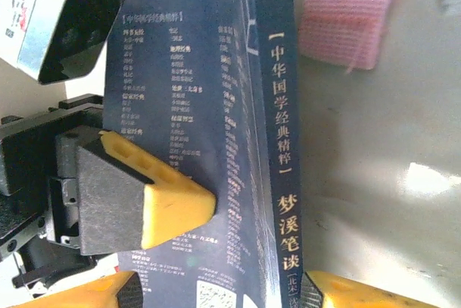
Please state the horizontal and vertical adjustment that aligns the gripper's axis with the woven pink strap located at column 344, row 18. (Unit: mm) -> right by 35 / up by 75
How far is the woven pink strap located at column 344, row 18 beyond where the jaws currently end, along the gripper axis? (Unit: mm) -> 24
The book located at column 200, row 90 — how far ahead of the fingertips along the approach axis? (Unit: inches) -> 2.6
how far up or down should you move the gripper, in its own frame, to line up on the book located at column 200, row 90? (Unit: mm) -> up by 48
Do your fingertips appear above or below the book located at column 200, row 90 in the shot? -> below
